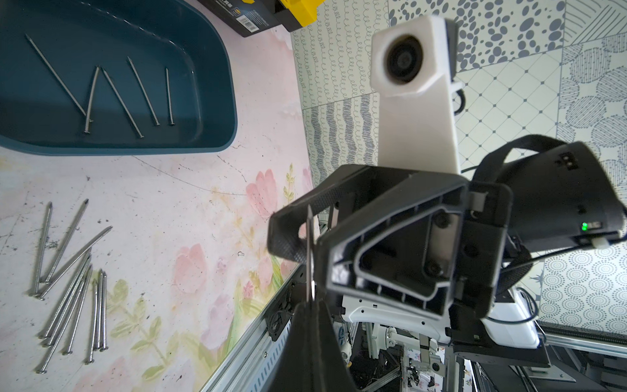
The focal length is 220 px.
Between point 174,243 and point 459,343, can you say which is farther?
point 459,343

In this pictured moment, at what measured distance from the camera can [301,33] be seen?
680 mm

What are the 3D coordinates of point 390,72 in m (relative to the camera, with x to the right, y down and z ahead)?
(0.044, -0.067, 0.128)

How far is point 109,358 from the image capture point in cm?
23.8

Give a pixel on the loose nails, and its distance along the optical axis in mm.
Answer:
[69,290], 210 mm

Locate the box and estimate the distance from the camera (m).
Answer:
[216, 82], 0.324 m

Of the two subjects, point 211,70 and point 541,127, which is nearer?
point 211,70

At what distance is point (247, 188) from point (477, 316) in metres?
0.399

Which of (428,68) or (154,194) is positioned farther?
(154,194)

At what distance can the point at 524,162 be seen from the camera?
0.167 metres

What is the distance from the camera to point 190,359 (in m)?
0.323

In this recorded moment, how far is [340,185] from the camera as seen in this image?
0.118 m

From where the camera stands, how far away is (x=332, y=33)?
646 millimetres

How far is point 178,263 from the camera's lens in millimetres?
310

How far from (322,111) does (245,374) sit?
0.666 meters

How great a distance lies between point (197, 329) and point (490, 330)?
41.1 centimetres

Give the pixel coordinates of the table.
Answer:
[189,202]

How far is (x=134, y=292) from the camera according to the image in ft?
0.853

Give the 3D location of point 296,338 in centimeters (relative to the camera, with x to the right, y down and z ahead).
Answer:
(-0.6, 4.4, 7.4)

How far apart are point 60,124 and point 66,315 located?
0.168m
